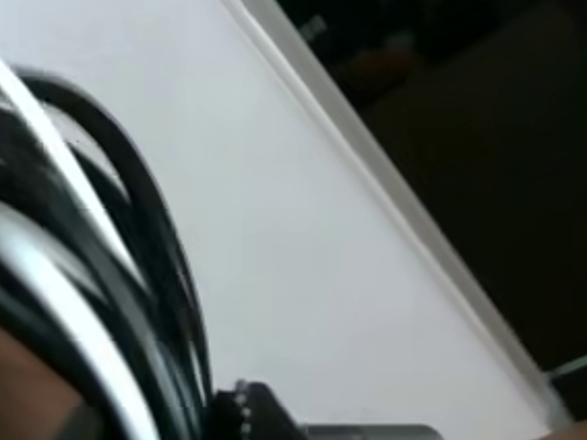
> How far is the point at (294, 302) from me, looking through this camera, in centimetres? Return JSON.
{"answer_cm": 74.9}
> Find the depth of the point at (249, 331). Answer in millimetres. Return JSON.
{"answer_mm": 766}
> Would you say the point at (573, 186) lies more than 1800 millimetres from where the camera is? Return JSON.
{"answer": false}
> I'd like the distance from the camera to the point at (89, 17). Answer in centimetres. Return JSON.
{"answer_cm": 49.2}
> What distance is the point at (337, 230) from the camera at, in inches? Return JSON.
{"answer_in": 27.3}
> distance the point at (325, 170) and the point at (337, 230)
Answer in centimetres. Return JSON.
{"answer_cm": 7.8}
